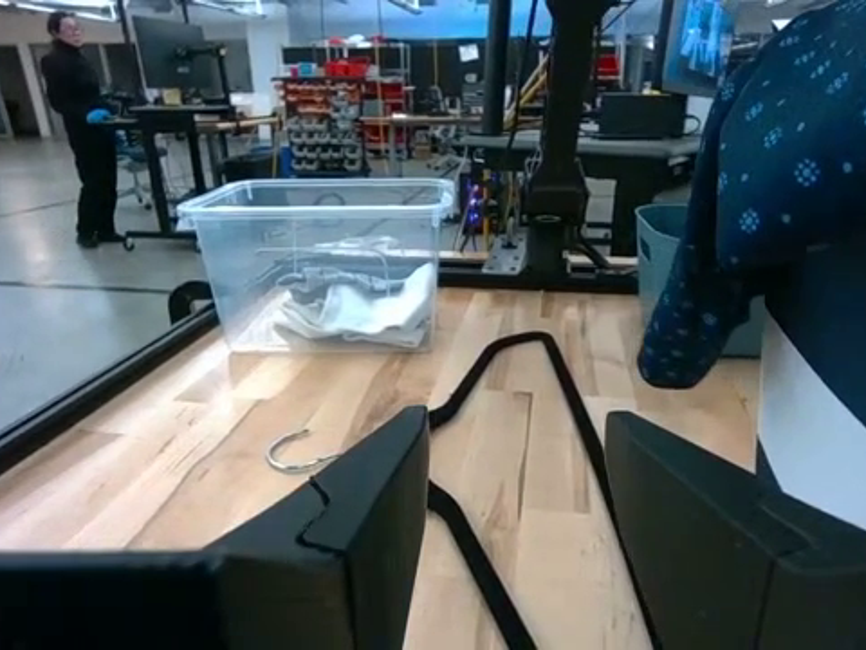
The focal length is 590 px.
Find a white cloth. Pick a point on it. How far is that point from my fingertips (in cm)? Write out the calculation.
Where the fingertips would meet: at (519, 433), depth ≈ 11.0 cm
White cloth: at (377, 318), depth ≈ 64.0 cm
Ahead = object depth - fingertip depth = 64.0 - 11.0 = 53.0 cm
Right of the fingertips ≈ -10.5 cm
Down from the fingertips ≈ -3.3 cm
Total distance = √(ahead² + right² + down²) = √(53.0² + (-10.5)² + (-3.3)²) = 54.1 cm
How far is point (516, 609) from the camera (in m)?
0.328
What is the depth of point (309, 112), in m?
3.687
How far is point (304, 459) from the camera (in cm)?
46.0
